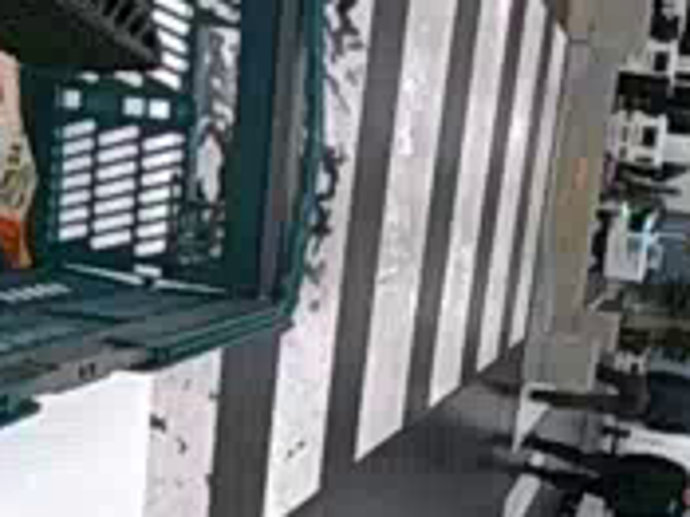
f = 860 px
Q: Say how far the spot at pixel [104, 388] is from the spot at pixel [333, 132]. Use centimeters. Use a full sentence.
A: The distance from the spot at pixel [104, 388] to the spot at pixel [333, 132] is 212 centimetres.
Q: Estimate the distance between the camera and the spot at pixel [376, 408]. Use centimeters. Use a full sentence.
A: From where the picture was taken, the spot at pixel [376, 408] is about 342 centimetres away.
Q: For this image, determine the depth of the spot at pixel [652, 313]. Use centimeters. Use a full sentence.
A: The distance from the camera to the spot at pixel [652, 313] is 1369 centimetres.
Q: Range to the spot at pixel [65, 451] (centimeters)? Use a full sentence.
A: The distance from the camera to the spot at pixel [65, 451] is 56 centimetres.
